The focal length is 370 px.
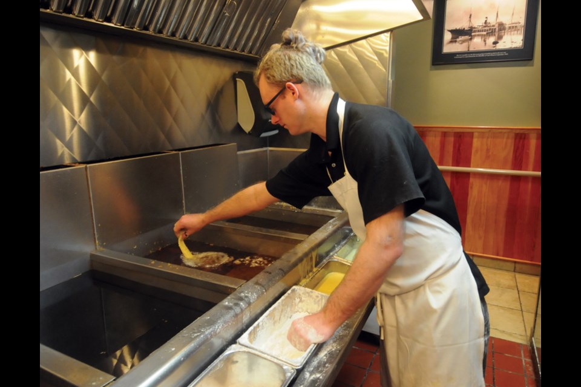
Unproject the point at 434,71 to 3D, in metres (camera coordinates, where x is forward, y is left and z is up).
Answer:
(3.66, -1.41, 1.20)

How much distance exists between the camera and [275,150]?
118 inches

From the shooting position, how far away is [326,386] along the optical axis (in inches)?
39.6

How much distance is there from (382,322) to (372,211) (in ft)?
1.81

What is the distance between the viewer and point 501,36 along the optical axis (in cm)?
336

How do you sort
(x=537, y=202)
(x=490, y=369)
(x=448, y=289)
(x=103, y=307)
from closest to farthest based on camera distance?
(x=448, y=289) < (x=103, y=307) < (x=490, y=369) < (x=537, y=202)

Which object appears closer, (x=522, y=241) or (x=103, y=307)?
(x=103, y=307)

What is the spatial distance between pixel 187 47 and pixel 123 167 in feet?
2.62

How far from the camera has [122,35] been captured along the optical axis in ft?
5.69

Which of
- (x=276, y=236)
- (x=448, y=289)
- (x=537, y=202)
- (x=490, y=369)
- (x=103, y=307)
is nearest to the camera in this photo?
(x=448, y=289)

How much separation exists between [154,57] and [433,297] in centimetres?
173

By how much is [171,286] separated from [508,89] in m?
3.39

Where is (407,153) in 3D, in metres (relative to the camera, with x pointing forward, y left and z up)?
(1.00, -0.31, 0.11)

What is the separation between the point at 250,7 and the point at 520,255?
327 centimetres

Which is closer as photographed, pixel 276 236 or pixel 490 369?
pixel 276 236

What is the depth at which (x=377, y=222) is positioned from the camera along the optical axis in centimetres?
97

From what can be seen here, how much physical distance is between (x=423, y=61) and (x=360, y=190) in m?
3.16

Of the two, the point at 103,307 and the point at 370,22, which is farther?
the point at 370,22

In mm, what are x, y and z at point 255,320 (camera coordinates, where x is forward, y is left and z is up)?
(1240, 118, -425)

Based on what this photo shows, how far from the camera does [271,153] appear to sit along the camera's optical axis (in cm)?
301

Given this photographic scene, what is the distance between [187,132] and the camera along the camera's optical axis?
221 centimetres

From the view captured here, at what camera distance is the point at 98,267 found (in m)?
1.63

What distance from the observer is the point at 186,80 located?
2.14 meters
